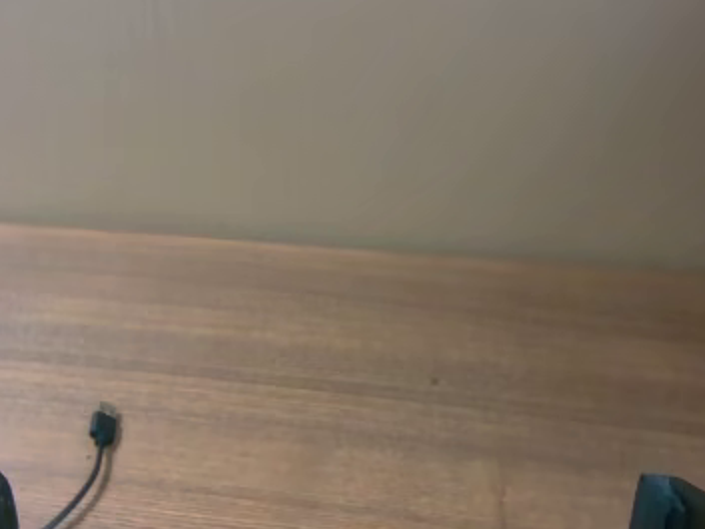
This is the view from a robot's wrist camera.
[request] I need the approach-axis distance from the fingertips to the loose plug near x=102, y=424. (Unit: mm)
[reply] I'd say 231 mm.
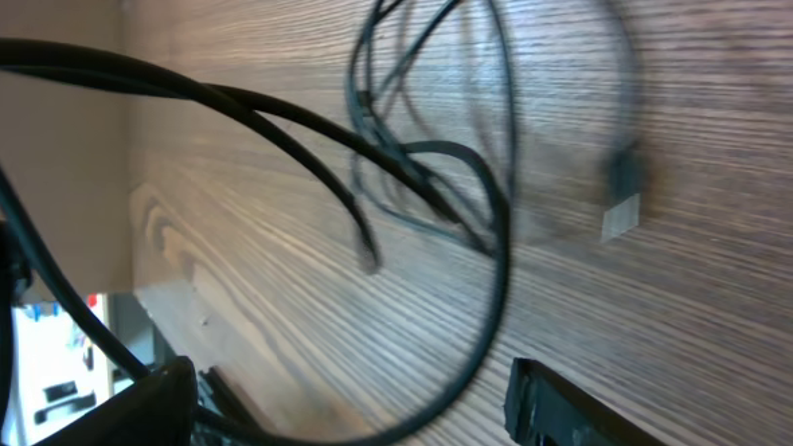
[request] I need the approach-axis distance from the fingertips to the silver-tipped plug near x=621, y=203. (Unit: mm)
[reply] I'd say 82 mm.
